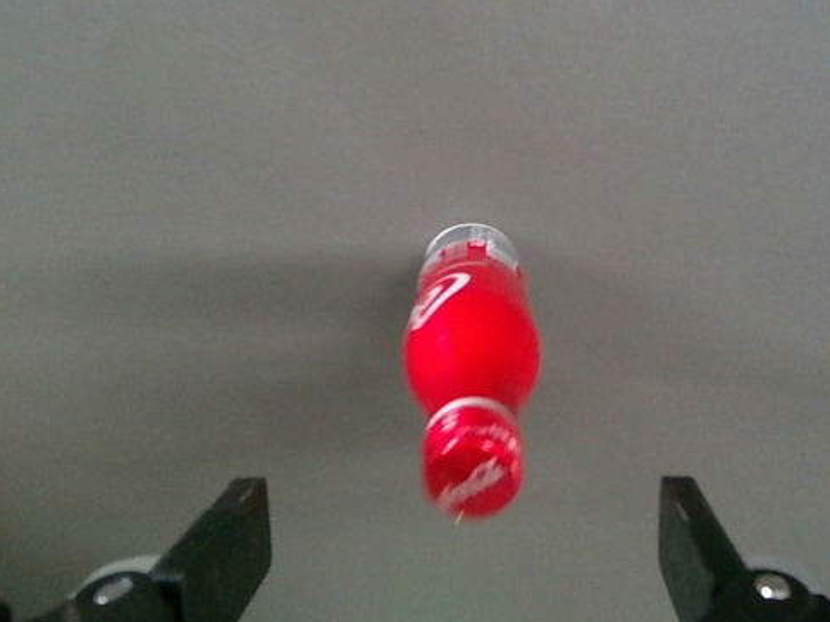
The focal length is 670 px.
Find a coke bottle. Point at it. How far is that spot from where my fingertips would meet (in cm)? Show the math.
Where the fingertips would meet: at (456, 489), depth ≈ 15.5 cm
Coke bottle: at (472, 364), depth ≈ 19.7 cm
Ahead = object depth - fingertip depth = 19.7 - 15.5 = 4.2 cm
Right of the fingertips ≈ 0.2 cm
Down from the fingertips ≈ -2.3 cm
Straight-line distance = sqrt(ahead^2 + right^2 + down^2) = sqrt(4.2^2 + 0.2^2 + (-2.3)^2) = 4.8 cm
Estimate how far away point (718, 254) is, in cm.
34.7
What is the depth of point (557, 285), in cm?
34.7
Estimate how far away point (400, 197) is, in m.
0.330
